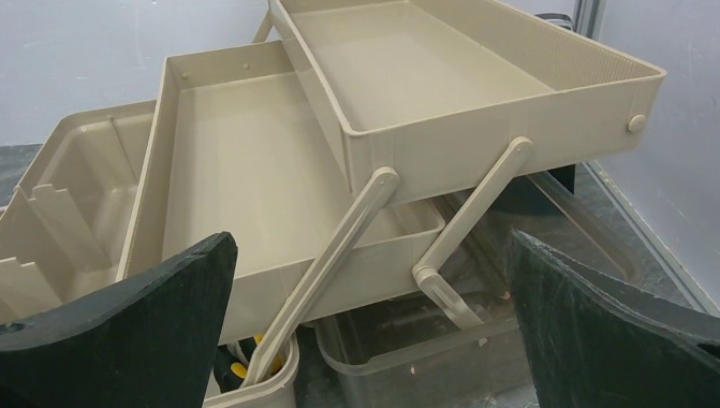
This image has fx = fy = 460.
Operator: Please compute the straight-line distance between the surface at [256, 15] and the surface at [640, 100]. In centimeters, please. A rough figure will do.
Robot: Approximately 53cm.
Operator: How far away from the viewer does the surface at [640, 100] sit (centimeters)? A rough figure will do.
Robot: Approximately 23cm.
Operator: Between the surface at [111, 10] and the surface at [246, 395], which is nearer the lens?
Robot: The surface at [246, 395].
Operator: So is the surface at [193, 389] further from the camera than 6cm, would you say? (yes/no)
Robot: Yes.
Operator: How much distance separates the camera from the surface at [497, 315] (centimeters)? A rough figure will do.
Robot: Approximately 40cm.
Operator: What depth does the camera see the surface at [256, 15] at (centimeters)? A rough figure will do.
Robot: Approximately 63cm.
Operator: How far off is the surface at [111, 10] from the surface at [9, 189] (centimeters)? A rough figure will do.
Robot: Approximately 28cm.
